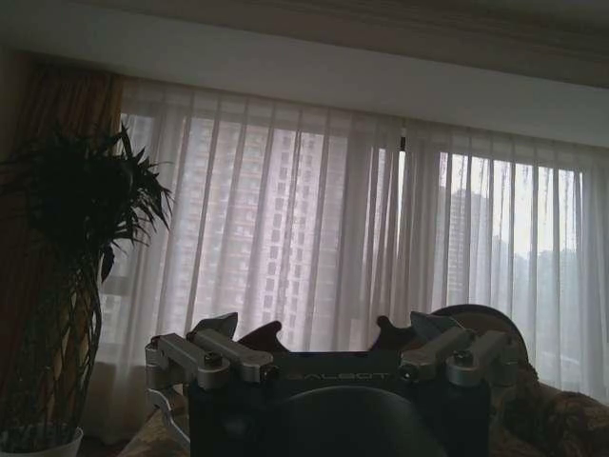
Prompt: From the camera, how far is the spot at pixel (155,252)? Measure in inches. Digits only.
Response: 94.6

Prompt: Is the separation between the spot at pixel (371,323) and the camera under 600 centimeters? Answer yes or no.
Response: yes

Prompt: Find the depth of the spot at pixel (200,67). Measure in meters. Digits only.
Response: 2.139

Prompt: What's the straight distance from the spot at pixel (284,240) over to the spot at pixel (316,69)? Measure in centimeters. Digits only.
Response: 106.0

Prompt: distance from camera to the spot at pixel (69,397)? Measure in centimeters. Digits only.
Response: 201.2

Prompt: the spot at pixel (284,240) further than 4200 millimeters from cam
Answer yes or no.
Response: no

